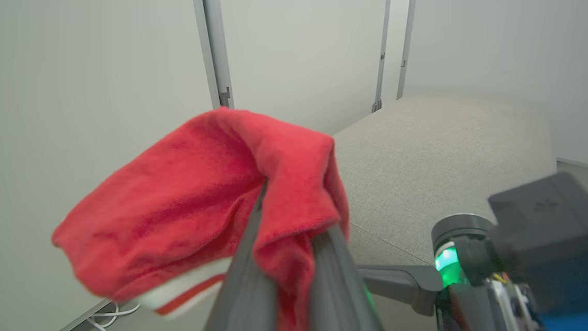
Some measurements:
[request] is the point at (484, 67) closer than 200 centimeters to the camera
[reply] Yep.
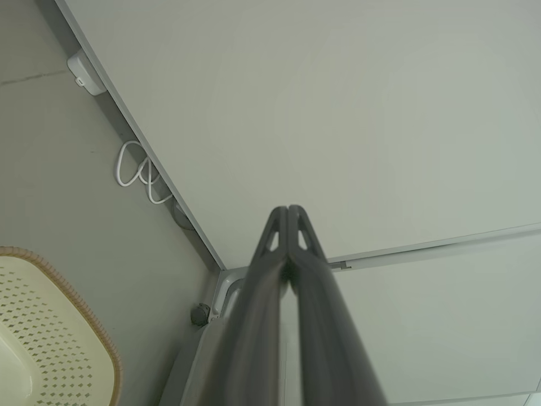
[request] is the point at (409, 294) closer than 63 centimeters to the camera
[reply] Nope.
